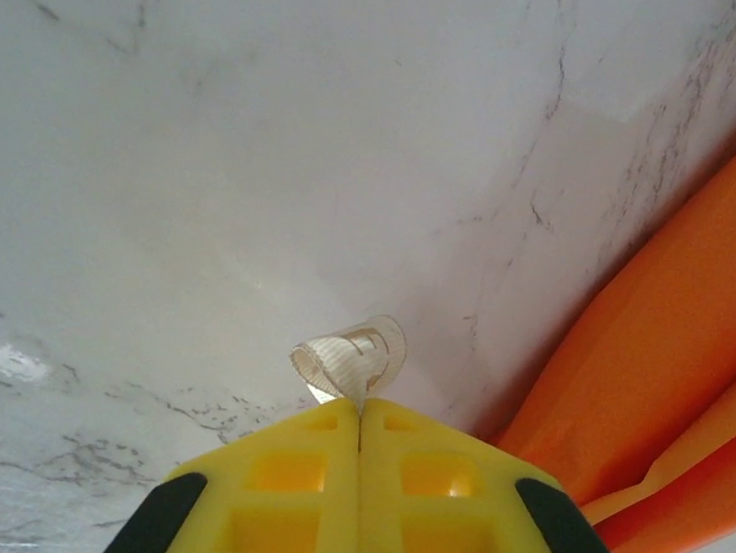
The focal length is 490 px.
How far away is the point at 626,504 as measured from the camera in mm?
188

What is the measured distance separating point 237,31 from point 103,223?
0.037 meters

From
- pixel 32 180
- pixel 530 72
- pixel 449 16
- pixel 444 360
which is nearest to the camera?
pixel 32 180

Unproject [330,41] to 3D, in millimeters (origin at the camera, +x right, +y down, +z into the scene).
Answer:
(-6, -39, 81)

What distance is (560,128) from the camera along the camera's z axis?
5.19 inches

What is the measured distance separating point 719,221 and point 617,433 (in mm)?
92

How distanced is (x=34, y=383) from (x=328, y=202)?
0.212ft

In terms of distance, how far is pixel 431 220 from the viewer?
0.123 m

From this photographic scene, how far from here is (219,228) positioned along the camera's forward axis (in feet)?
0.293

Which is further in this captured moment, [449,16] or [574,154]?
[574,154]

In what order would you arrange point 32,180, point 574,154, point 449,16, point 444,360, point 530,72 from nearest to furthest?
point 32,180 < point 449,16 < point 530,72 < point 574,154 < point 444,360

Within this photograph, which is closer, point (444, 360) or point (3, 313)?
point (3, 313)

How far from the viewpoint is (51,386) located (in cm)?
8.8

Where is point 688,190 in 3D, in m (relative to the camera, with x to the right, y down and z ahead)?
(0.137, -0.037, 0.209)

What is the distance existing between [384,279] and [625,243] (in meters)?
0.131

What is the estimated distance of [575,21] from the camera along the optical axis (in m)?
0.111

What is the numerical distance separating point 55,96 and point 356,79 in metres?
0.048

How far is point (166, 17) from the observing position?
6.5 centimetres

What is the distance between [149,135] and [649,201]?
0.189 metres

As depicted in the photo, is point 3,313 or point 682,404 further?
point 682,404

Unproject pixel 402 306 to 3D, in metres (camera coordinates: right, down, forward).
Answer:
(0.010, 0.009, 0.138)

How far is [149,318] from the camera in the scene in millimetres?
92

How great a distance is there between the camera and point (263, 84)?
78mm
